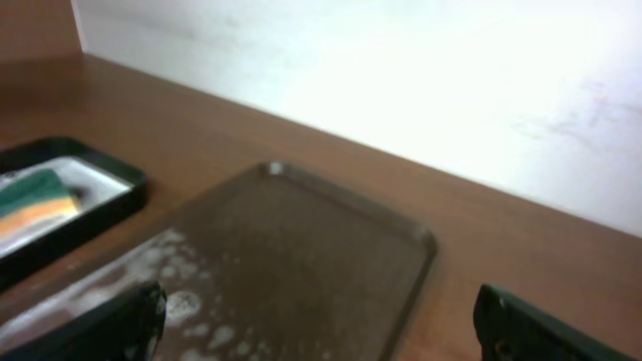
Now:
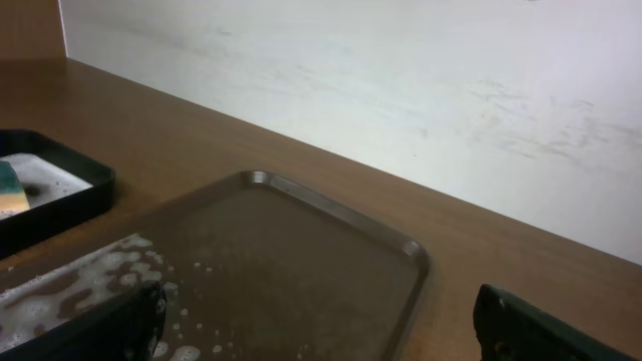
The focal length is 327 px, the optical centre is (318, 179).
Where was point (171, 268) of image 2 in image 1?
[203, 260]
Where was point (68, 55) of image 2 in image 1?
[84, 50]
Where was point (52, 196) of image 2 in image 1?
[94, 198]
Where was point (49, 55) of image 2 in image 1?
[68, 51]
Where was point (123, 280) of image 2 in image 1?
[164, 272]
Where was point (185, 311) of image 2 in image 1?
[219, 298]
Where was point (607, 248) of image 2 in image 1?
[614, 224]
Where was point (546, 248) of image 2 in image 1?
[552, 226]
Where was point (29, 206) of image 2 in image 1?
[76, 210]
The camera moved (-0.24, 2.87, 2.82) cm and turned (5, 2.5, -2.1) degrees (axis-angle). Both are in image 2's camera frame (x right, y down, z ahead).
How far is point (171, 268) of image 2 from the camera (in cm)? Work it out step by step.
Same point in image 1: (203, 260)
Lens distortion: small
Corrected for the turn = (203, 260) rotated by (-5, -2.5, 2.1) degrees = (180, 288)
Disparity in y = 288 − 268 = 20 px
Pixels from centre = 288 − 179 = 109 px
Depth = (focal length × move down − pixels from centre × move ahead) ÷ disparity = (327 × 2.87 − 109 × 2.82) ÷ 20 = (938.49 − 307.38) ÷ 20 = 631.11 ÷ 20 = 31.6 cm
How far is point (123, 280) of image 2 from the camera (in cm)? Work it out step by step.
Same point in image 1: (164, 272)
Lens distortion: small
Corrected for the turn = (164, 272) rotated by (-5, -2.5, 2.1) degrees = (137, 300)
Disparity in y = 300 − 280 = 20 px
Pixels from centre = 300 − 179 = 121 px
Depth = (focal length × move down − pixels from centre × move ahead) ÷ disparity = (327 × 2.87 − 121 × 2.82) ÷ 20 = (938.49 − 341.22) ÷ 20 = 597.27 ÷ 20 = 29.9 cm
